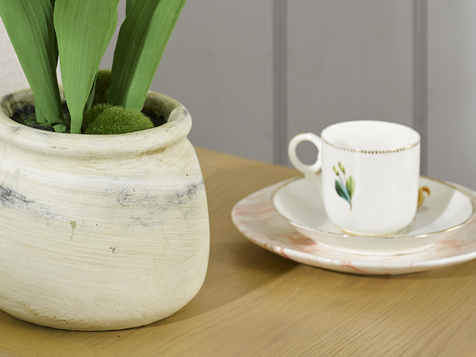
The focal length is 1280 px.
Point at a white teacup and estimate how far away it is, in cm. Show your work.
Pixel: (365, 174)
Opposite edges: (308, 133), (413, 218)
Span in pixels = sqrt((413 - 308)^2 + (218 - 133)^2) = 135 px
Physical span ≈ 9.3 cm
Distance = focal length * physical span / span in pixels = 1280 * 9.3 / 135 = 88.2 cm
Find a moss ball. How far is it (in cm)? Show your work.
Pixel: (113, 120)
Opposite edges: (83, 119), (152, 122)
Span in pixels = sqrt((152 - 83)^2 + (122 - 119)^2) = 69 px
Physical span ≈ 4.4 cm
Distance = focal length * physical span / span in pixels = 1280 * 4.4 / 69 = 81.6 cm
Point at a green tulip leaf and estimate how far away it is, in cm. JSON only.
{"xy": [15, 7], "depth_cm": 79.2}
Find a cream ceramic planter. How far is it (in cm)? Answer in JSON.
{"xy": [88, 221], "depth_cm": 77.0}
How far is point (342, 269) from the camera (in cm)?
86.2
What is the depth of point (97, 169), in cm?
77.2
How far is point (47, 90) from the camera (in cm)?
81.2
